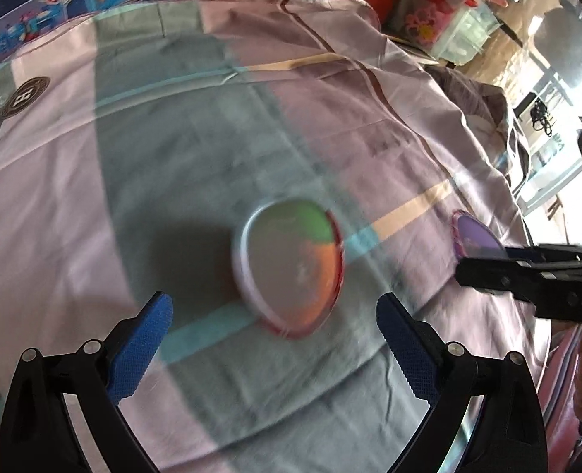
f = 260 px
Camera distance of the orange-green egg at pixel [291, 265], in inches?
The depth is 5.0 inches.
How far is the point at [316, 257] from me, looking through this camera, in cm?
The depth is 12.9 centimetres.
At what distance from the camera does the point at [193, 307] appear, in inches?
About 4.8 inches from the camera.
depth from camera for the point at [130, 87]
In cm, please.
Looks like 17.0 centimetres.
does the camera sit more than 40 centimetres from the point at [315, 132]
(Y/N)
N
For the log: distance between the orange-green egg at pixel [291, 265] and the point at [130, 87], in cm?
Straight line: 21.5 centimetres.
